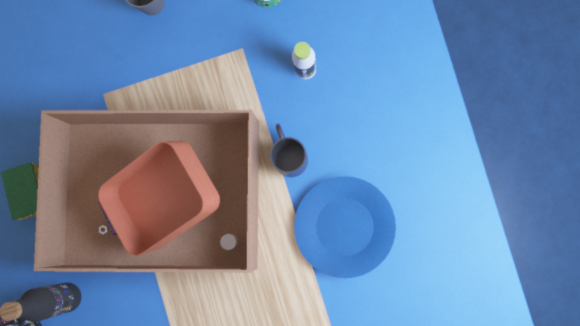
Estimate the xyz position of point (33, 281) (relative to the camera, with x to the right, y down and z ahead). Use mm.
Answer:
(-522, 242, 1277)

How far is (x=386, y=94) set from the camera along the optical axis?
127.1 centimetres

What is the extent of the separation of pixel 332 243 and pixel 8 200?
25.95 inches

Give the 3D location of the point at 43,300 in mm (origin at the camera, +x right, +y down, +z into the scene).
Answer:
(-439, 246, 1117)

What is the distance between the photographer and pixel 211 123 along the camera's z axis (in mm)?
1280

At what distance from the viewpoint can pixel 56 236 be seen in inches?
48.72

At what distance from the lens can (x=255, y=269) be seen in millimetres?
1214

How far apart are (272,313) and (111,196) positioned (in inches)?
15.44

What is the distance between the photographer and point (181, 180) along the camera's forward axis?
1.193 m

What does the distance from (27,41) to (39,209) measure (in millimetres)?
393

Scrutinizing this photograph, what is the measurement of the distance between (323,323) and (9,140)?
2.467 ft

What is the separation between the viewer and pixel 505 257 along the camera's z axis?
1.219 m

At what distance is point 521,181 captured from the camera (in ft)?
7.084

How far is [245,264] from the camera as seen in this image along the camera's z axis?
1.247m
